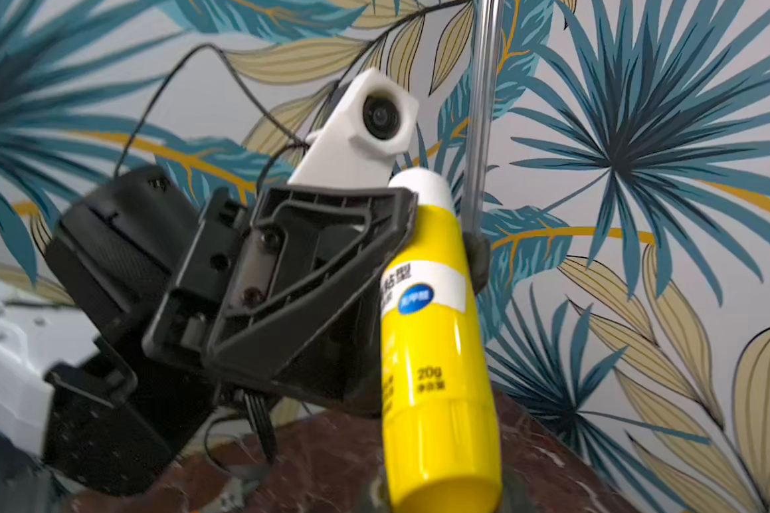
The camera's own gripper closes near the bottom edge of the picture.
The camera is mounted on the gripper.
<question>My fingers need to get to the small yellow cylindrical glue stick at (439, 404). Left or right, up or down, forward or back, by how much each?
A) left: 0 centimetres, down: 2 centimetres, forward: 0 centimetres B) left: 0 centimetres, up: 2 centimetres, forward: 0 centimetres</question>
<answer>B</answer>
